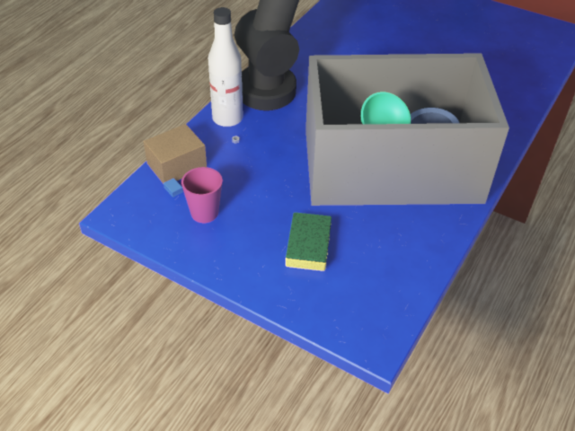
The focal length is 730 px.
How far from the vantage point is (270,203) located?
49.57 inches

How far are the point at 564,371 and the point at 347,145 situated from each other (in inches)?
38.26

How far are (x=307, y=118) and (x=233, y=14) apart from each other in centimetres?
164.7

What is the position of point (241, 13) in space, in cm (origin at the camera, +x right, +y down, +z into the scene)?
(-18.2, -79.8, 285.1)

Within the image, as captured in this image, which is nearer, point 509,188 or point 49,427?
point 49,427

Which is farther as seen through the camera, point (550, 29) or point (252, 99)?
point (550, 29)

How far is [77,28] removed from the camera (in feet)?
9.068

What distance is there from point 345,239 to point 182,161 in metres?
0.317

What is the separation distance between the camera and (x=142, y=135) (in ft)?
7.686

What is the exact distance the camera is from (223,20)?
1245 millimetres

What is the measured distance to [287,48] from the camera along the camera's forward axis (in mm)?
1353

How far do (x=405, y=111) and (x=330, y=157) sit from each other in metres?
0.154

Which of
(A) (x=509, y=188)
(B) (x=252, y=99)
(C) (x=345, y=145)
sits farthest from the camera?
(A) (x=509, y=188)

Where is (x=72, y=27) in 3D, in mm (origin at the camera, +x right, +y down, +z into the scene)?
(-830, -727, 2768)

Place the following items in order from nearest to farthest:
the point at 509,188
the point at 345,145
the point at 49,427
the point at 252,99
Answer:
the point at 345,145, the point at 252,99, the point at 49,427, the point at 509,188

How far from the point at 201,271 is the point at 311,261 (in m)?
0.175

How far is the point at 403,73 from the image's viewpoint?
1.290 meters

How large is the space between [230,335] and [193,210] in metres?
0.695

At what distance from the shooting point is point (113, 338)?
181.1 cm

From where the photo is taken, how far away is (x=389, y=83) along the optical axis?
1.306 metres

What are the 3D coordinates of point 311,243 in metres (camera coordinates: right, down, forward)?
(0.038, 0.045, 1.162)

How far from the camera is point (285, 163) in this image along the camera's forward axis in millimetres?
1328
